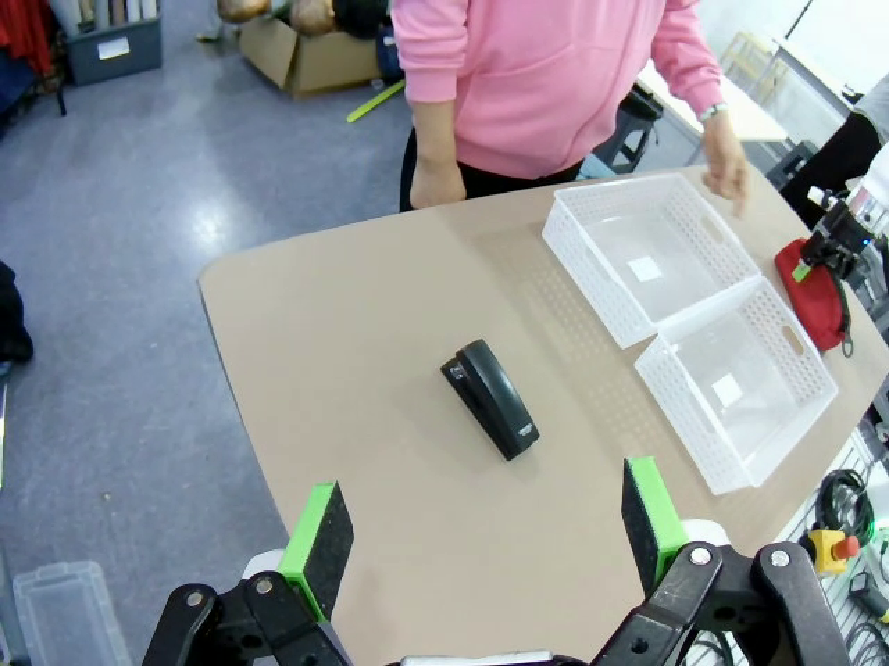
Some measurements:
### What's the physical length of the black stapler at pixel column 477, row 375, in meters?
About 0.111 meters

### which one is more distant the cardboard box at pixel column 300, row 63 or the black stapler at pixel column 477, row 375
The cardboard box

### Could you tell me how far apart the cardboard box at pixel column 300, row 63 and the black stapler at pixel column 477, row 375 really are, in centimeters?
About 200.4 centimeters

